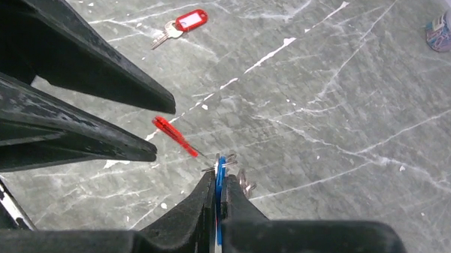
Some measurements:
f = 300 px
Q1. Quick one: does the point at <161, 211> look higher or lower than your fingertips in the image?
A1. lower

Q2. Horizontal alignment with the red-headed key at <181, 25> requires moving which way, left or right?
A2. left

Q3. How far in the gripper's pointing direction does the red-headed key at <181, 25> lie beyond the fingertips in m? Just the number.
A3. 0.302

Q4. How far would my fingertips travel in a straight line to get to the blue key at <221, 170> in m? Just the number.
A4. 0.011

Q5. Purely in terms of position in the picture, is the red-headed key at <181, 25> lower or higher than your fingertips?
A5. higher

